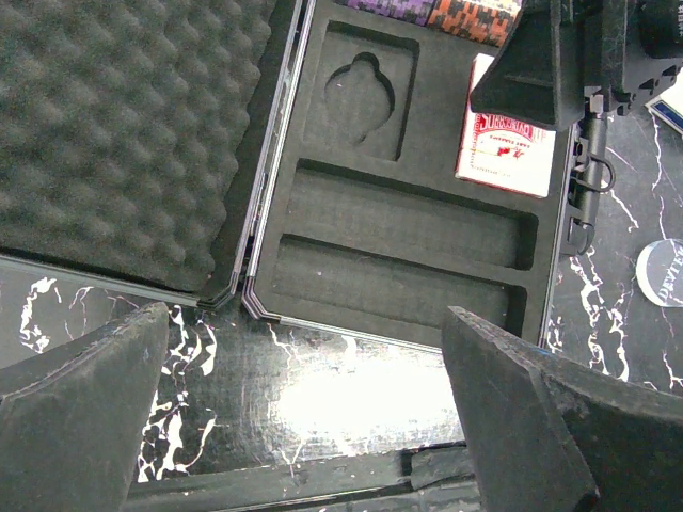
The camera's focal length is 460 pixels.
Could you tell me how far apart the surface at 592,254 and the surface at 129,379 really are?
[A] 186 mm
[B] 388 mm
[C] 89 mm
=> B
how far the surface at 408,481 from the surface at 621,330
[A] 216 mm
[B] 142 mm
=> A
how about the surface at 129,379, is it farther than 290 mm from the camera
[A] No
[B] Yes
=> A
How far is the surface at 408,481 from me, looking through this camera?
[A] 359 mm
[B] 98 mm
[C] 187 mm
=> A
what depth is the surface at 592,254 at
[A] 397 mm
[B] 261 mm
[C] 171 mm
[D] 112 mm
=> A
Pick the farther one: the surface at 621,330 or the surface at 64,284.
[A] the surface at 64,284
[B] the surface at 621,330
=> B
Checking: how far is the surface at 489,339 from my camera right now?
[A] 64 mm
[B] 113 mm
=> B
